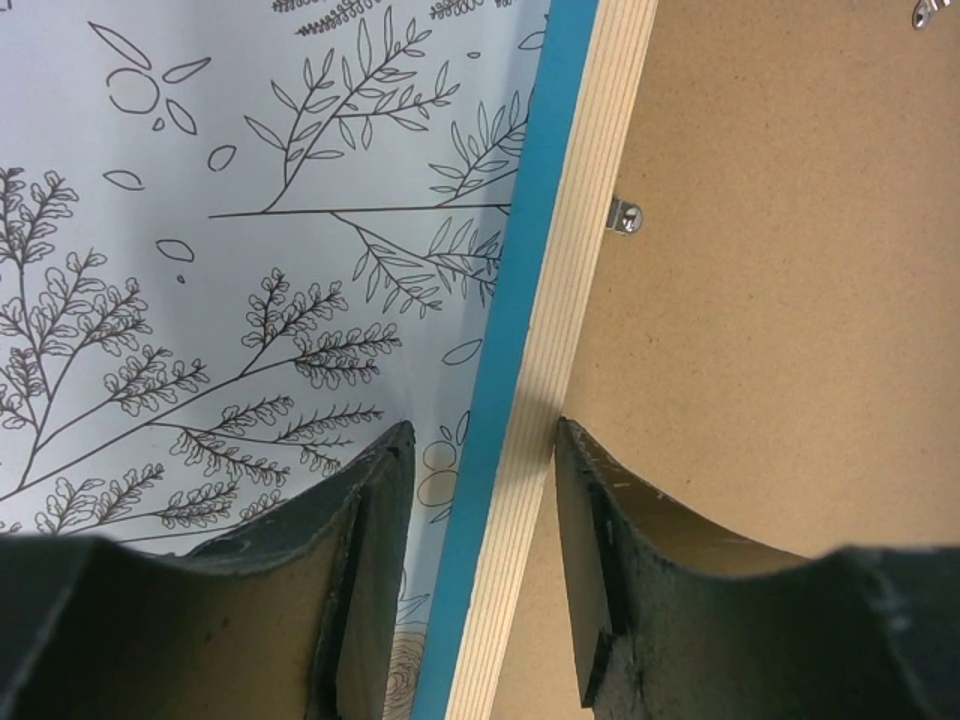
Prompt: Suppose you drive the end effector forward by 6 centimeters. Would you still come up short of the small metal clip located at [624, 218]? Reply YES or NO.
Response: NO

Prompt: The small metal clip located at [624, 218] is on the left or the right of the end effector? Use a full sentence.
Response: From the hand's current position, the small metal clip located at [624, 218] is to the right.

